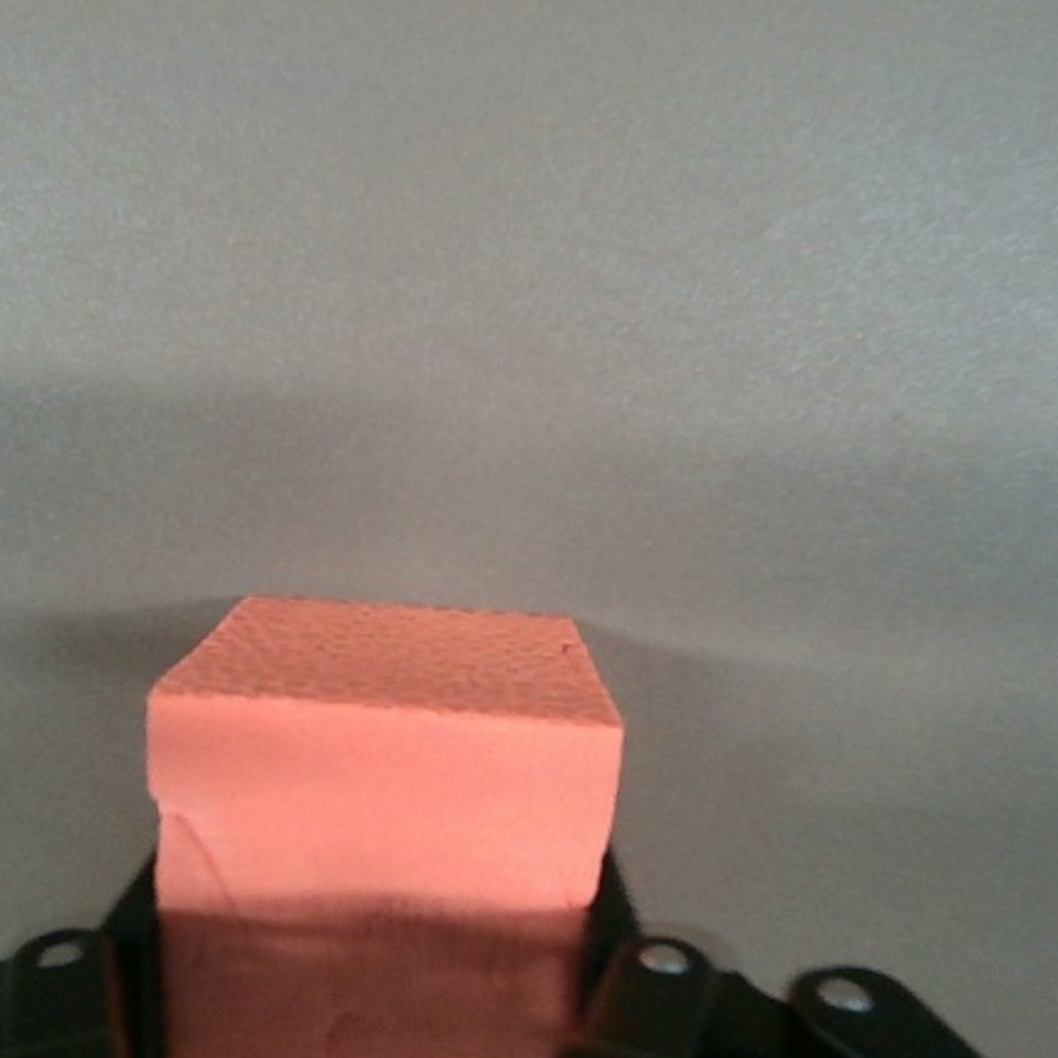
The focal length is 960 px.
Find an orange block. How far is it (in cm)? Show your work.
Pixel: (382, 779)
Endpoints: (159, 861), (598, 861)
Size in the image = 598 − 159 = 439 px
Actual size ≈ 5.7 cm
Depth = focal length × actual size ÷ size in the image = 960 × 5.7 ÷ 439 = 12.5 cm
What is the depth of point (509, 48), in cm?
15.5
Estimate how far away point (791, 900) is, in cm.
17.9
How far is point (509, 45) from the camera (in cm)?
15.5
